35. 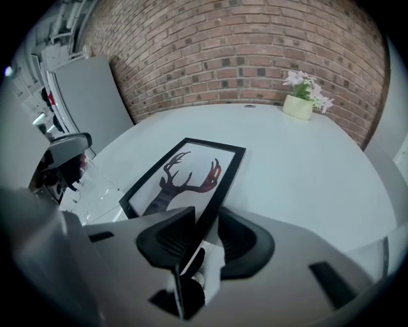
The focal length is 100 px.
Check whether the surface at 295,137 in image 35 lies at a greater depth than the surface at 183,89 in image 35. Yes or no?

No.

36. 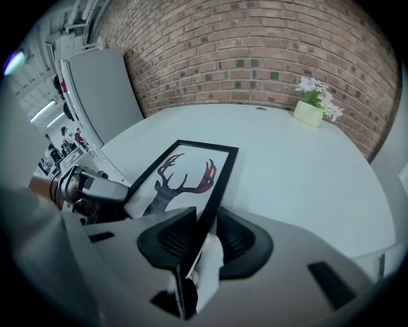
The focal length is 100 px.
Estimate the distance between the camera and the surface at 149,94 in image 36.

734 mm.

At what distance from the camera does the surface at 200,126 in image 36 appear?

317 mm.

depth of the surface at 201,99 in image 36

595 mm.

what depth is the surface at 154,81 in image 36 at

613 mm.

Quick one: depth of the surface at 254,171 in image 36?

159 mm.

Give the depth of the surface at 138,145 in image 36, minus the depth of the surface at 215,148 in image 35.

104 mm.

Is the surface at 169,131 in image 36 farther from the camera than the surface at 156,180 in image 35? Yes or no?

Yes.

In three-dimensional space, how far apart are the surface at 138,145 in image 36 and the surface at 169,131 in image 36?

120 mm.

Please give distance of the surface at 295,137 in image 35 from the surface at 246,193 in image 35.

221 mm.

